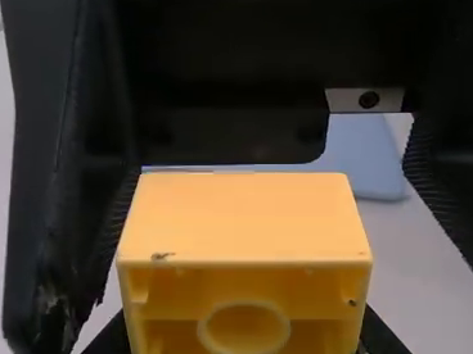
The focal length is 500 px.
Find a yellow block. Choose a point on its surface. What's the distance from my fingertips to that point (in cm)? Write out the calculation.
Where the fingertips would meet: at (247, 320), depth ~ 9.5 cm
Yellow block: at (246, 250), depth ~ 6.2 cm
Ahead = object depth - fingertip depth = 6.2 - 9.5 = -3.3 cm
Right of the fingertips ~ 0.0 cm
Down from the fingertips ~ -2.1 cm
Straight-line distance = sqrt(ahead**2 + right**2 + down**2) = sqrt((-3.3)**2 + 0.0**2 + (-2.1)**2) = 3.9 cm
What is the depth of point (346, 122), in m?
0.662
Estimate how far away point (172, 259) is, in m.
0.061
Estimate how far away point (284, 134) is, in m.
0.133
